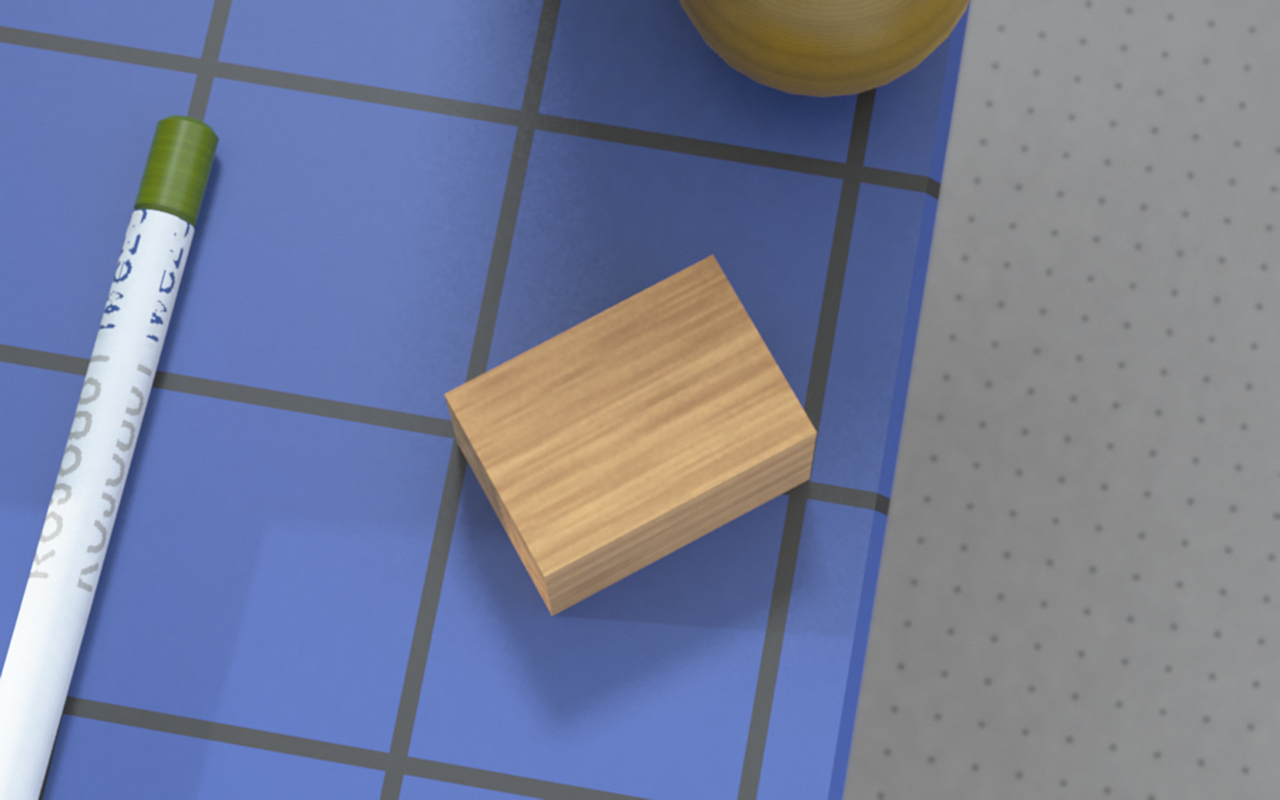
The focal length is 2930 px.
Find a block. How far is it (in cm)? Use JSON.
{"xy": [632, 434], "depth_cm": 37.6}
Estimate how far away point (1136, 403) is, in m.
1.34
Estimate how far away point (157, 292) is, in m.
0.40
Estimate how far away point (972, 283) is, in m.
1.36
